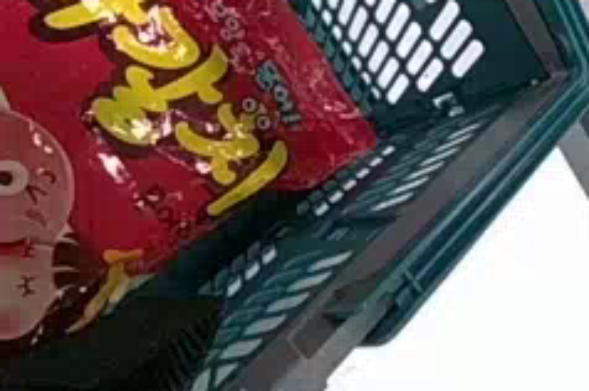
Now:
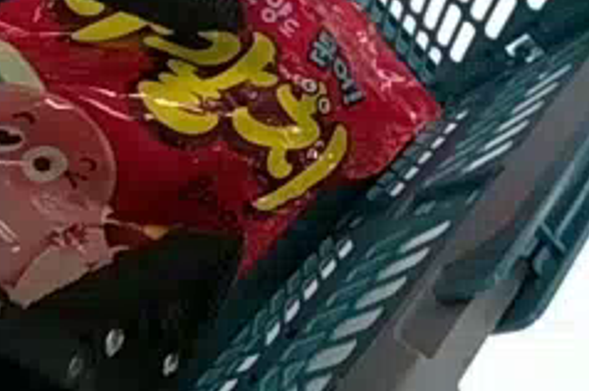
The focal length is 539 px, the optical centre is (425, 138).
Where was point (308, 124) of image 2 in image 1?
[247, 139]
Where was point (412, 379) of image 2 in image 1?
[293, 372]
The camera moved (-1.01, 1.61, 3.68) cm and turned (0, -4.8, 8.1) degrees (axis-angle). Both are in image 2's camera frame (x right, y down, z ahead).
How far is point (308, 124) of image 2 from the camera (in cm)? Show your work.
In image 1: (247, 139)
Lens distortion: small
Corrected for the turn = (247, 139) rotated by (0, 4.8, -8.1) degrees = (298, 160)
Parallax in y = 160 − 124 = 36 px
Pixels from centre = 160 − 138 = 22 px
Depth = (focal length × move down − pixels from centre × move ahead) / parallax = (539 × 1.61 − 22 × 3.68) / 36 = (867.79 − 80.96) / 36 = 786.83 / 36 = 21.9 cm
